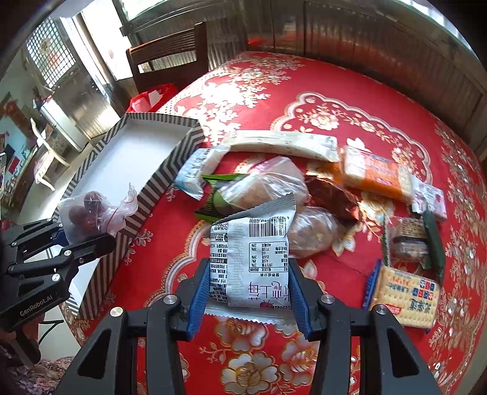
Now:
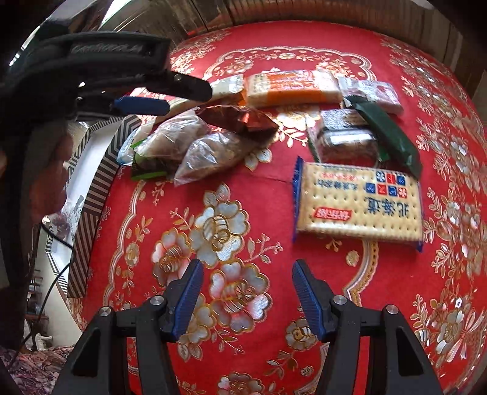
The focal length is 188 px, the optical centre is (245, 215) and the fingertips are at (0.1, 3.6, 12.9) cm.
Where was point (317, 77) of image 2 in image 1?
[400, 175]
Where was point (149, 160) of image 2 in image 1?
[234, 209]
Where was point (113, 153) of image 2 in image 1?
[168, 169]
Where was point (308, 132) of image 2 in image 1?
[384, 230]
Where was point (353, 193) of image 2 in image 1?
[405, 295]
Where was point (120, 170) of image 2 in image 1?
[170, 190]
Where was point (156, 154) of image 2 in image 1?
[247, 208]
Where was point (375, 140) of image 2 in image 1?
[427, 254]
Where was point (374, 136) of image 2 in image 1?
[427, 250]
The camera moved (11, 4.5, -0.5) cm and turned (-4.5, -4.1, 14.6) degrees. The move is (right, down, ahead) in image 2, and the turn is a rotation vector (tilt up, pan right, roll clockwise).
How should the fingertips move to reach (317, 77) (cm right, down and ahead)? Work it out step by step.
Same point in image 1: (400, 175)
Lens distortion: too large to triangulate
Depth ≈ 16.4 cm
Right of the camera ≈ 8.5 cm
Down from the camera ≈ -16.3 cm
From the fingertips = (right, down, depth) - fingertips = (8.5, -16.3, 16.4) - (0.1, 3.6, 12.9) = (8.4, -19.9, 3.5) cm
If I closed now, would that point be between the fingertips? no
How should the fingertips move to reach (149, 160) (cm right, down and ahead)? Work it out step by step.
Same point in image 1: (234, 209)
Lens distortion: too large to triangulate
Depth ≈ 19.1 cm
Right of the camera ≈ -11.1 cm
Down from the camera ≈ -6.4 cm
From the fingertips = (right, down, depth) - fingertips = (-11.1, -6.4, 19.1) - (0.1, 3.6, 12.9) = (-11.2, -10.0, 6.2) cm
If I closed now, would that point be between the fingertips? no
